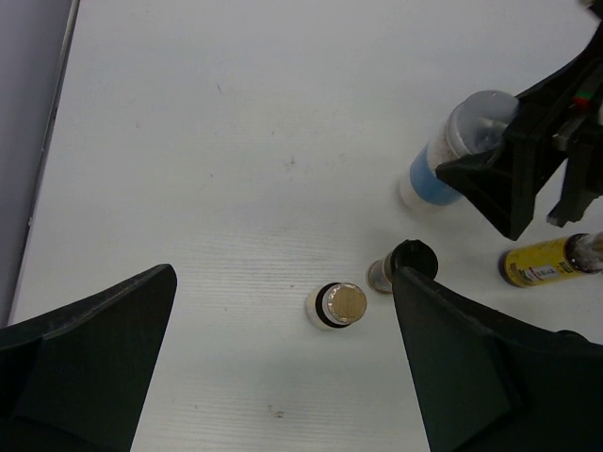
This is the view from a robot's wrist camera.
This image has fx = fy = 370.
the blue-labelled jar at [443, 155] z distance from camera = 28.0 centimetres.
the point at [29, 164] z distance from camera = 44.7 centimetres.
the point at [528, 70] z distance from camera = 47.4 centimetres.
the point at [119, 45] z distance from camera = 46.3 centimetres.
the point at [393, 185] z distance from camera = 43.1 centimetres.
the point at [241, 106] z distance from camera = 44.8 centimetres.
